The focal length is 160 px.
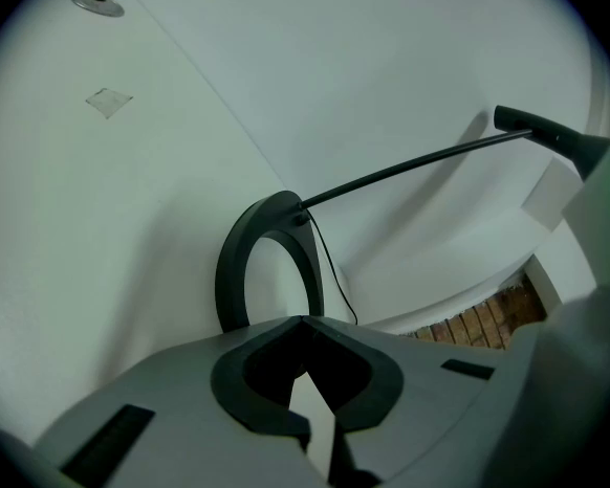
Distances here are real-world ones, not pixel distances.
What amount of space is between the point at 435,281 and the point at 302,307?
14.60 inches

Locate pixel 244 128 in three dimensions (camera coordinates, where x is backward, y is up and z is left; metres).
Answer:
(-0.180, 0.160, 0.082)

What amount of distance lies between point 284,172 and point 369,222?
0.631ft

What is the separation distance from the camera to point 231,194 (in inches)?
5.01

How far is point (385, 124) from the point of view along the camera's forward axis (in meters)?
0.18

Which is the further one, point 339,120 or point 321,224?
point 321,224

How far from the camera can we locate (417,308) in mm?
323

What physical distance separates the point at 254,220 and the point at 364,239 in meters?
0.28

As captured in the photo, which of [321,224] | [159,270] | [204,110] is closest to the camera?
[159,270]

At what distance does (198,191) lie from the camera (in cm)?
9.6

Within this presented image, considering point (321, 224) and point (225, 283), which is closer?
point (225, 283)

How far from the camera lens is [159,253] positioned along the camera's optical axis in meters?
0.06

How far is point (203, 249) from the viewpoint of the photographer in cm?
8.9

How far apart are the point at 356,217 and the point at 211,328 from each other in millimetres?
289

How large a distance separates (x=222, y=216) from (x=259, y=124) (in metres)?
0.16

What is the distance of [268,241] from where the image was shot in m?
0.15

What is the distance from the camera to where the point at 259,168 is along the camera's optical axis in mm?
191

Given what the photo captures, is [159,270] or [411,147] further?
[411,147]

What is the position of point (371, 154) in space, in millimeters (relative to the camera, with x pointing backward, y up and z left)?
(-213, 137, -103)

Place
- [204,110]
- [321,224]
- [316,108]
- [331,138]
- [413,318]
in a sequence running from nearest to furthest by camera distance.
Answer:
[204,110], [316,108], [331,138], [321,224], [413,318]

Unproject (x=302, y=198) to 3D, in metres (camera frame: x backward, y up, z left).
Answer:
(-0.272, 0.080, 0.004)

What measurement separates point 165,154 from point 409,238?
440 mm

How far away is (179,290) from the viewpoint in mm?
67
